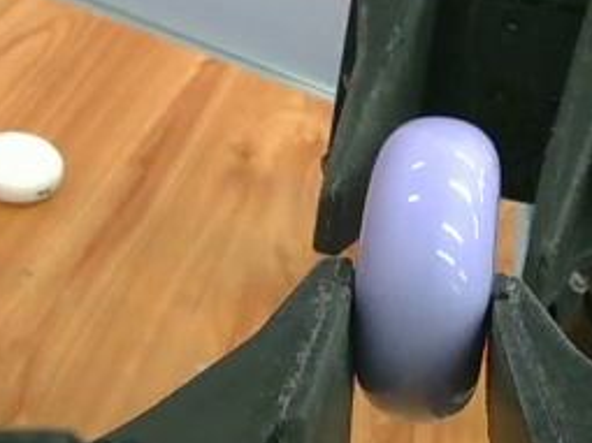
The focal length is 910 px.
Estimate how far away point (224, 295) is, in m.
0.518
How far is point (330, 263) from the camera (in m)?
0.142
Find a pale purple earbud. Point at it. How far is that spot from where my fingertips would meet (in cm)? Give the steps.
Where the fingertips would meet: at (418, 285), depth ≈ 14.9 cm
Pale purple earbud: at (426, 251), depth ≈ 12.6 cm
Ahead = object depth - fingertip depth = 12.6 - 14.9 = -2.3 cm
Right of the fingertips ≈ 0.1 cm
Down from the fingertips ≈ -0.8 cm
Total distance = sqrt(ahead^2 + right^2 + down^2) = sqrt((-2.3)^2 + 0.1^2 + (-0.8)^2) = 2.4 cm
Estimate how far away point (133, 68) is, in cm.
65.3
